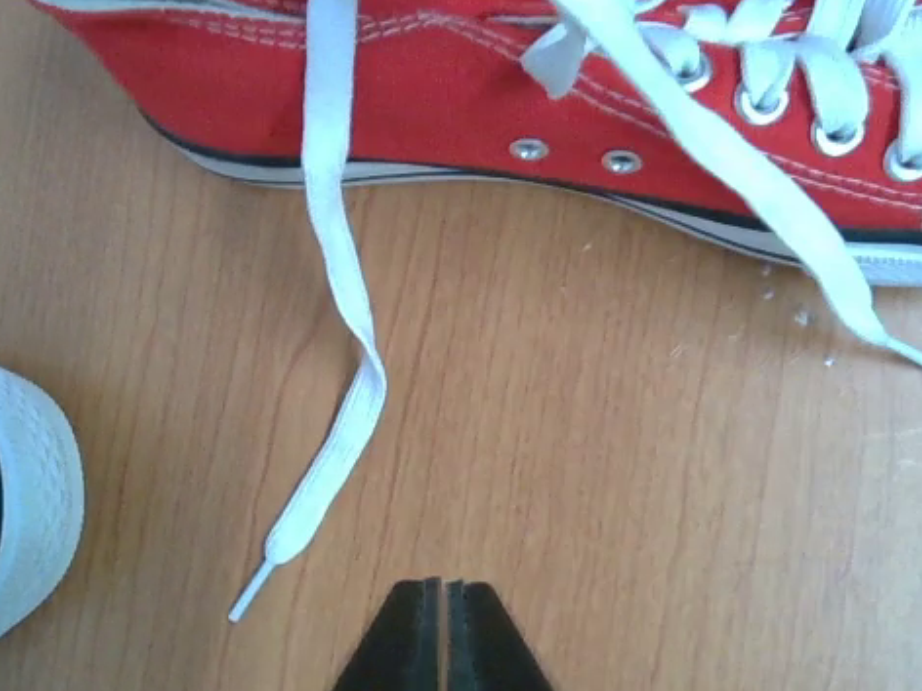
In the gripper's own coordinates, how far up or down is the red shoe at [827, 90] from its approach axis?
up: 56 mm
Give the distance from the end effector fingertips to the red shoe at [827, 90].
120 mm
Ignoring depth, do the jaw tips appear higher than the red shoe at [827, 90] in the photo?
no
